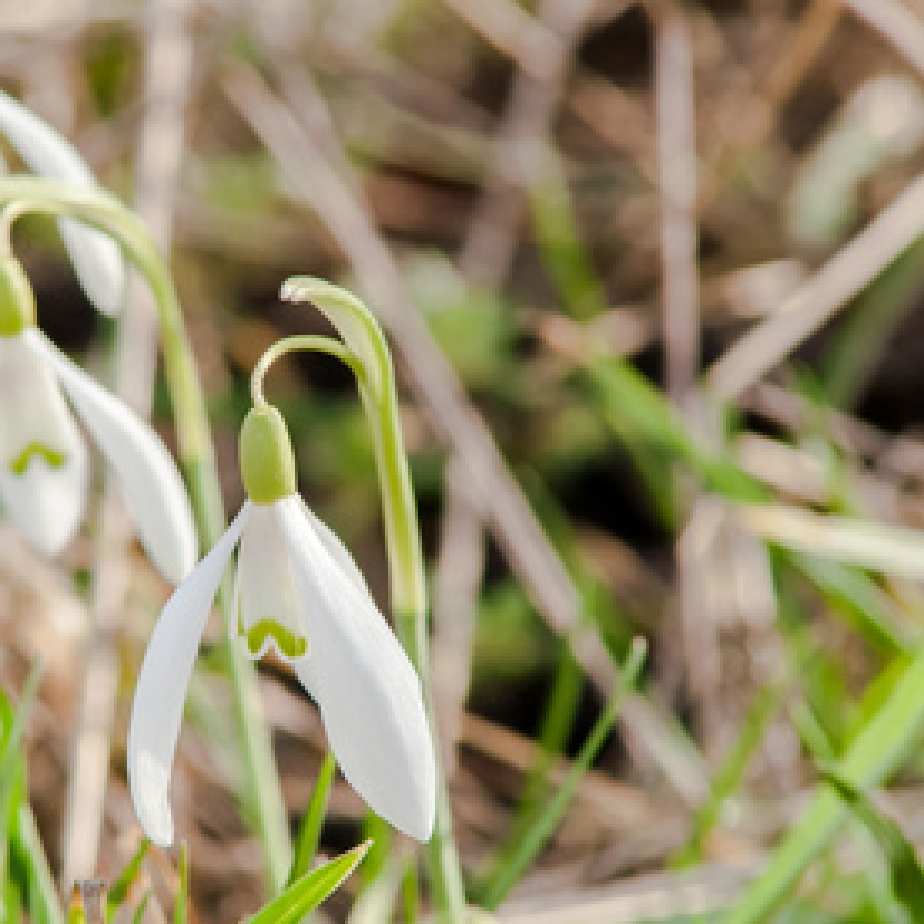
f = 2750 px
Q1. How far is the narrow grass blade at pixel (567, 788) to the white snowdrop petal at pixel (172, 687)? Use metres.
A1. approximately 0.046 m

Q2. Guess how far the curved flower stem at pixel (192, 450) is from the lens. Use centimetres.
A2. approximately 22.4 cm

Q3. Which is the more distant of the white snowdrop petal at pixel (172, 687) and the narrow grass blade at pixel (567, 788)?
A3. the narrow grass blade

